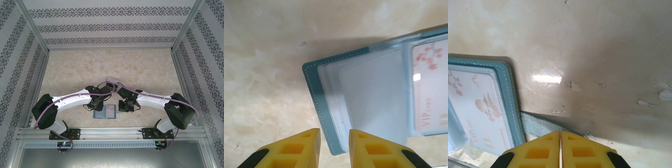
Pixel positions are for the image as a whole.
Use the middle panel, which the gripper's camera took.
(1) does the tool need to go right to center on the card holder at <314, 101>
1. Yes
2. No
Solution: 2.
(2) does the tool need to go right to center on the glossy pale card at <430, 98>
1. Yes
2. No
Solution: 1.
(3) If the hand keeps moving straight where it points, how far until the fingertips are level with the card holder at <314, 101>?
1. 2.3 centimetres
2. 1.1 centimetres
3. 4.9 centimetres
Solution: 3.
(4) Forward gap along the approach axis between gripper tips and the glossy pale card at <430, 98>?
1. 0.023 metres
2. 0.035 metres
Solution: 2.
